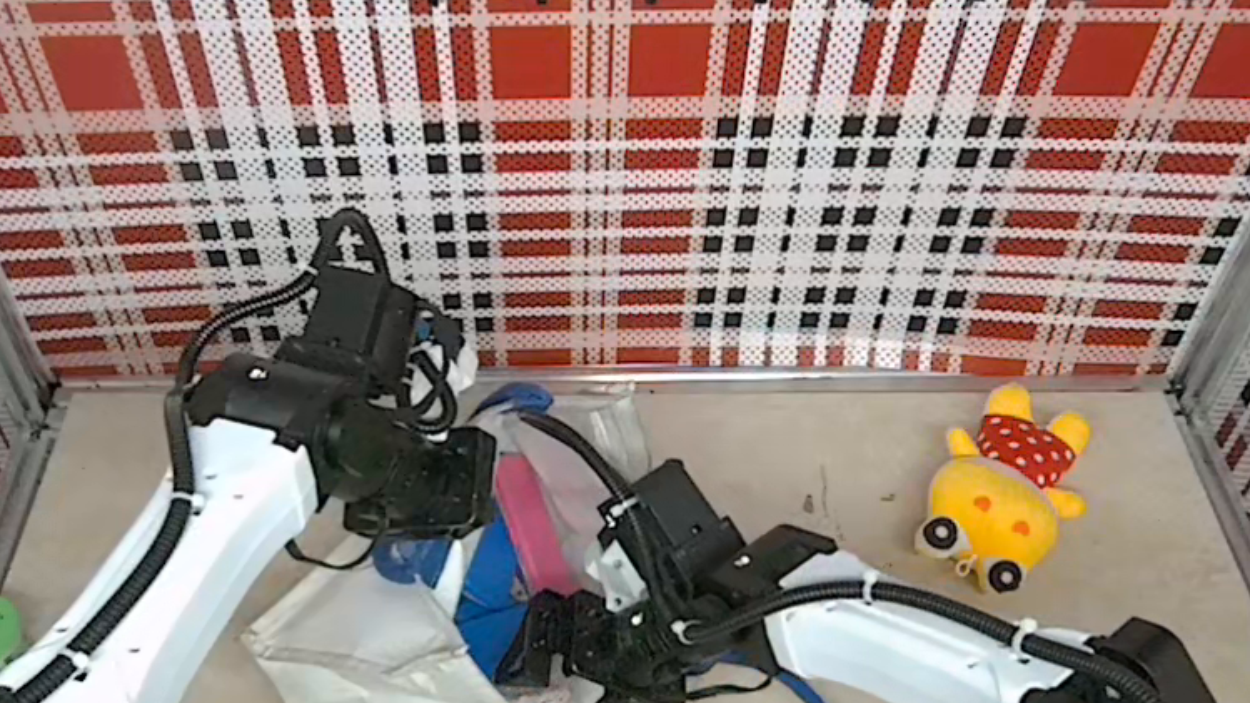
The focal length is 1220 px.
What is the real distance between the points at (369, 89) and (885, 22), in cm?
42.6
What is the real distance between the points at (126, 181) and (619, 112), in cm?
44.6
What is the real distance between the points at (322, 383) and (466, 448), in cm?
16.3
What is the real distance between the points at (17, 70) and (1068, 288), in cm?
97.4
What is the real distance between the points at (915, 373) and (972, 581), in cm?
29.6
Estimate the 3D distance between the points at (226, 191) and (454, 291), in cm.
23.6
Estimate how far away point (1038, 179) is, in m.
1.107
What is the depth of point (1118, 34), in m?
0.989
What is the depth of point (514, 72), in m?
1.017
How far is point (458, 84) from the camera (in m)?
1.026
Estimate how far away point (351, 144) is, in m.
1.076
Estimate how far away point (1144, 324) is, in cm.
122.3
